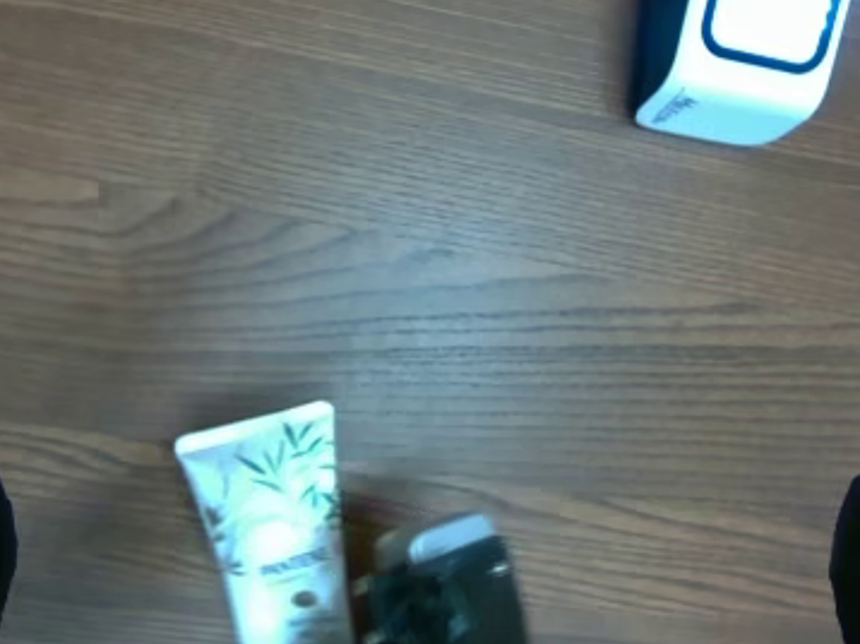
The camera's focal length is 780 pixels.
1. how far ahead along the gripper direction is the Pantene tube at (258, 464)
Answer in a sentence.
The gripper's remaining advance to be level with the Pantene tube is 19.7 centimetres.
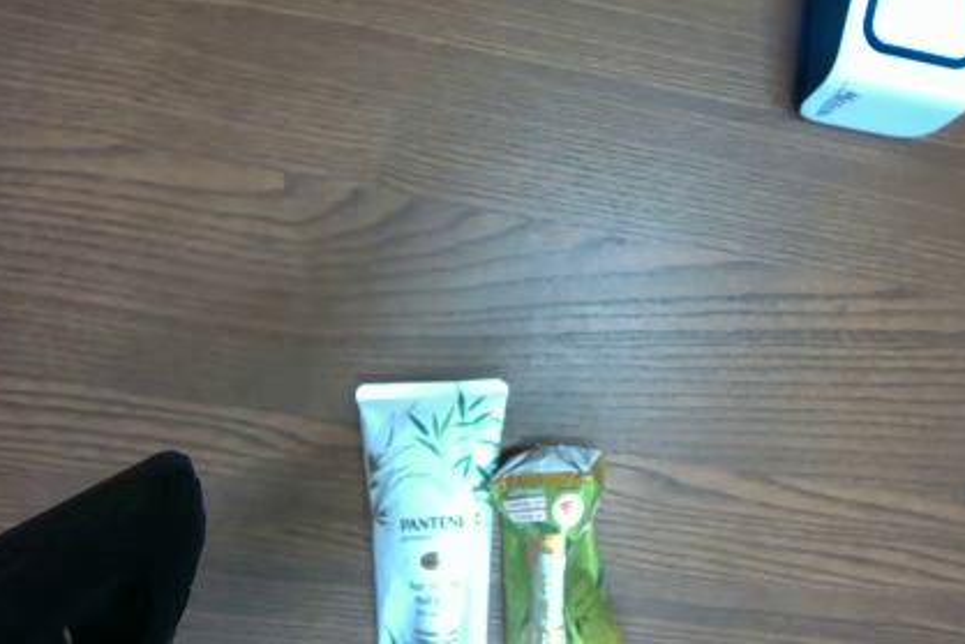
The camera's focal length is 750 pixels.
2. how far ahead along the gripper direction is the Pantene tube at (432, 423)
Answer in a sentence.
The gripper's remaining advance to be level with the Pantene tube is 22.6 centimetres.
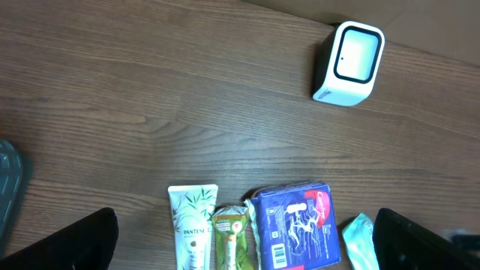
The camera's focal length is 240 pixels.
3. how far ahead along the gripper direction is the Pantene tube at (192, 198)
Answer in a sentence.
The gripper's remaining advance to be level with the Pantene tube is 22.5 centimetres.
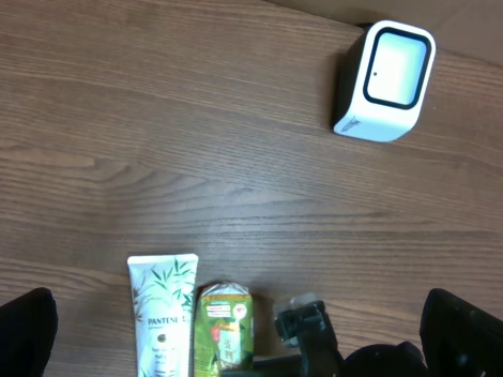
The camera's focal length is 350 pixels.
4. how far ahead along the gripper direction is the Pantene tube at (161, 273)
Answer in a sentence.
The gripper's remaining advance to be level with the Pantene tube is 23.1 centimetres.
